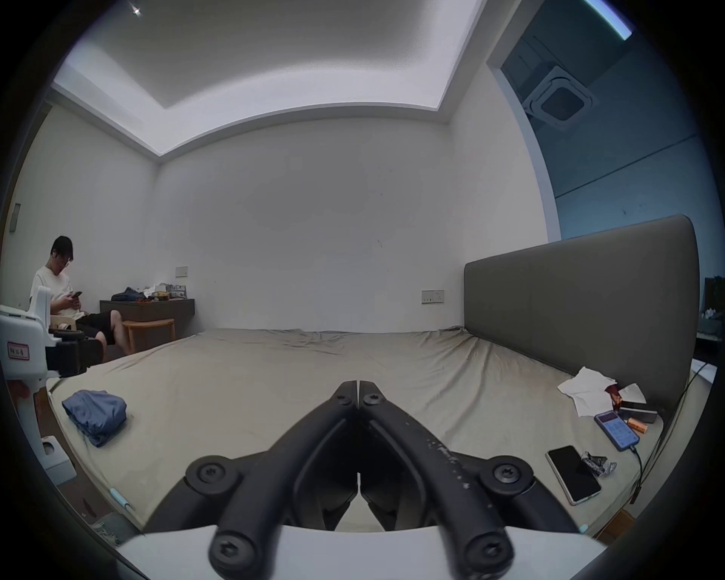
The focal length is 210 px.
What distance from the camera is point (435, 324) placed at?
1529 millimetres

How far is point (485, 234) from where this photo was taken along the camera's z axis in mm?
1224

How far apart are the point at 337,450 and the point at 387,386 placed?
2.143 feet

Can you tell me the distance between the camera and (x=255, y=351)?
1.001 meters

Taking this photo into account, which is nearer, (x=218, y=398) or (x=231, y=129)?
(x=218, y=398)

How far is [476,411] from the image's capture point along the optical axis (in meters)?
0.454

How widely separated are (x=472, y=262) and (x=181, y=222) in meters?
2.574

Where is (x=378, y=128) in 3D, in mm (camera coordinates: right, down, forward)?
(138, -1411, 1522)

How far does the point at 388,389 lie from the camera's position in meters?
0.634

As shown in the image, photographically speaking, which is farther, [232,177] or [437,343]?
[232,177]

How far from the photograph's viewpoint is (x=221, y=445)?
1.008ft

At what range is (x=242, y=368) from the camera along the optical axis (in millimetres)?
759

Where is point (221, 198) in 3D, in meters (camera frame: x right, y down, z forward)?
(-1.250, -0.815, 1.526)

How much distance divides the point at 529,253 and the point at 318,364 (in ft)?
3.471

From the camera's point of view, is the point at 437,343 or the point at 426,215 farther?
the point at 426,215

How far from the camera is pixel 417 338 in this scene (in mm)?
1305

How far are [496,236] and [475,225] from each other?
0.893 ft

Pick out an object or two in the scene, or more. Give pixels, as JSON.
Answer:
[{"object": "grey headboard", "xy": [568, 298]}, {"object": "blue shirt", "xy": [96, 414]}]
